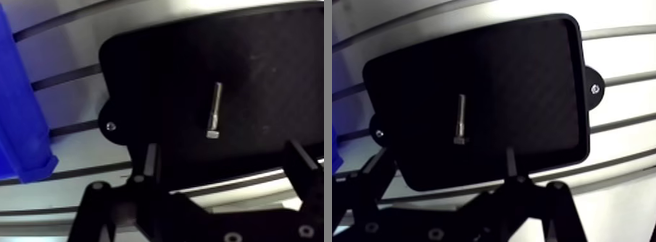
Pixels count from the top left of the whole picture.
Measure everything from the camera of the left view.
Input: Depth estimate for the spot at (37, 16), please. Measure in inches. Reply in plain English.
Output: The spot at (37, 16) appears at a camera distance of 8 in.
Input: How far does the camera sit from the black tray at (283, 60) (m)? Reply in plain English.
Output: The depth of the black tray at (283, 60) is 0.22 m.
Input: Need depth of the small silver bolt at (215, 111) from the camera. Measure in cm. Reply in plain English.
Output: The distance from the camera to the small silver bolt at (215, 111) is 23 cm.
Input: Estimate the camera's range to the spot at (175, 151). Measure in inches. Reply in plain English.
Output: Measured from the camera, the spot at (175, 151) is 10 in away.
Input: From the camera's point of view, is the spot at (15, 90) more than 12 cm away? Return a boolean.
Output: True
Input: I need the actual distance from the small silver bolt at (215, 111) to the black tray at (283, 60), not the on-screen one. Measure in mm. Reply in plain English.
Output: In the real scene, the small silver bolt at (215, 111) and the black tray at (283, 60) are separated by 73 mm, point to point.
